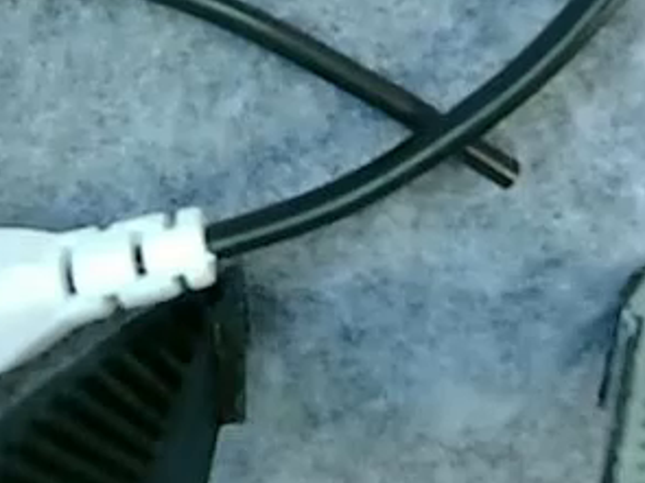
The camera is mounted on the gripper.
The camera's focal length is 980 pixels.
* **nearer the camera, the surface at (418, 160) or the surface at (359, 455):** The surface at (418, 160).
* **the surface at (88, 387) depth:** 10.4cm.
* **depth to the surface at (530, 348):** 12.8cm.
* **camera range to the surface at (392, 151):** 11.2cm.
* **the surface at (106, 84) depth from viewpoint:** 11.5cm.
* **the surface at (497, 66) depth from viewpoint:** 11.2cm.
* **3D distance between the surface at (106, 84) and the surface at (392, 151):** 3.5cm.
